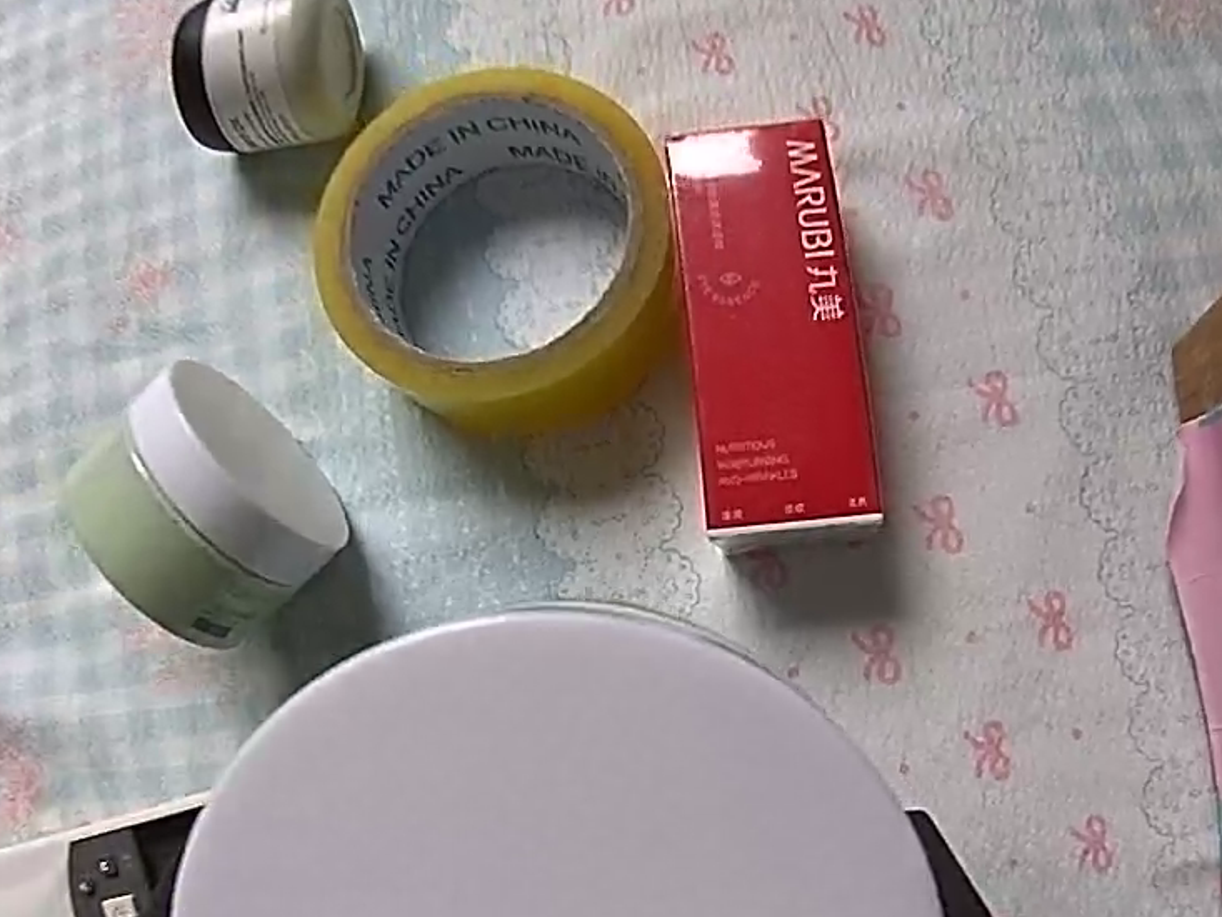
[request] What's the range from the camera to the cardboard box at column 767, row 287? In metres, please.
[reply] Approx. 0.235 metres
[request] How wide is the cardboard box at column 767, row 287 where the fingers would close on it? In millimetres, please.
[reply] Approx. 42 millimetres
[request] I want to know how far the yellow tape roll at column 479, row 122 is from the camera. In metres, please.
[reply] Approx. 0.260 metres
